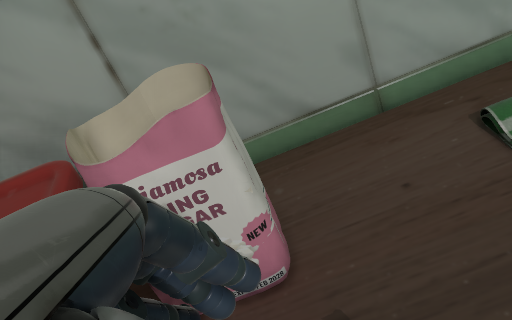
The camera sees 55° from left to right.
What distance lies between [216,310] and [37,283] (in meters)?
0.130

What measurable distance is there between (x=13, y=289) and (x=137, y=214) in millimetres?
47

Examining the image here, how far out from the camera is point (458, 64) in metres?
0.439

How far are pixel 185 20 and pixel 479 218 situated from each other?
0.836ft

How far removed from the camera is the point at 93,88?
397mm

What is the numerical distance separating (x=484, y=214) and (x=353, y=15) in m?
0.186

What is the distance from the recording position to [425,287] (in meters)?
0.293

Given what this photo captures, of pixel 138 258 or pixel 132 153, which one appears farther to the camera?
pixel 132 153

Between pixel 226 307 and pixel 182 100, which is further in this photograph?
pixel 182 100

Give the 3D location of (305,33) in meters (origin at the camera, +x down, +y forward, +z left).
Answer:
(-0.103, 0.401, -0.040)

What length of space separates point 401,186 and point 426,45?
5.42 inches

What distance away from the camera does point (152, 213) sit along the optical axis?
0.137m

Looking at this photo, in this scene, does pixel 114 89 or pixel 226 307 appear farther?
pixel 114 89

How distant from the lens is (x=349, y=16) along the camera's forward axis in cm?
39.9

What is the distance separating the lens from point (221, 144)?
0.874 feet

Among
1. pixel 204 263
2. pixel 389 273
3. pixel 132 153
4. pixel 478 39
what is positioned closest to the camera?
pixel 204 263

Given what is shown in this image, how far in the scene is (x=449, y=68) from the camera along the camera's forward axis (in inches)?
17.32

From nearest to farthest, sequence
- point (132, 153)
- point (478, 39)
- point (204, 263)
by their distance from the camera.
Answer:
point (204, 263) → point (132, 153) → point (478, 39)

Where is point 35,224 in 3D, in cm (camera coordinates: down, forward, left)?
(1.2, 9.1, 4.1)

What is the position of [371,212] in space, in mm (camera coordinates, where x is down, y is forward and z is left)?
(38, 357, -84)

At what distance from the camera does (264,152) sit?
45.6cm

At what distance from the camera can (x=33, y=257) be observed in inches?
3.22

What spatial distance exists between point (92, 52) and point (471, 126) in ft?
0.999
